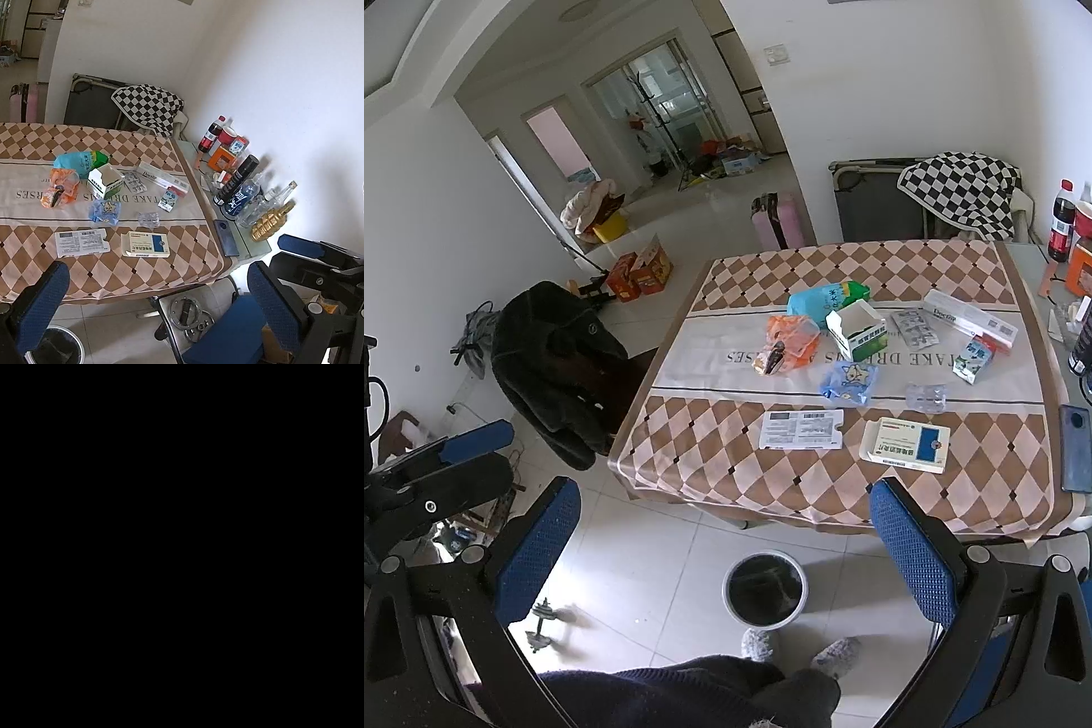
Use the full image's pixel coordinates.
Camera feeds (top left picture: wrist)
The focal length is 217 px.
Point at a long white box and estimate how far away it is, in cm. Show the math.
Location: (163, 178)
Edge pixels: (138, 166), (188, 191)
Apparent span = sqrt((188 - 138)^2 + (191 - 166)^2) = 56 px
Real span ≈ 21.6 cm
Depth = focal length * real span / apparent span = 217 * 21.6 / 56 = 83.7 cm
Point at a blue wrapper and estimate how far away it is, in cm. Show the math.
Location: (104, 212)
Edge pixels: (89, 209), (120, 214)
Apparent span = sqrt((120 - 89)^2 + (214 - 209)^2) = 31 px
Real span ≈ 9.2 cm
Depth = focal length * real span / apparent span = 217 * 9.2 / 31 = 64.4 cm
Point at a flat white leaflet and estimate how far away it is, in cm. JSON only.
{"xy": [82, 242], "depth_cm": 55.1}
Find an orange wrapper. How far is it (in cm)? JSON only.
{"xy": [61, 189], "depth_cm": 57.4}
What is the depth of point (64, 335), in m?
0.771
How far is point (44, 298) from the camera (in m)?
0.081
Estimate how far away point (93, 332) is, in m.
1.004
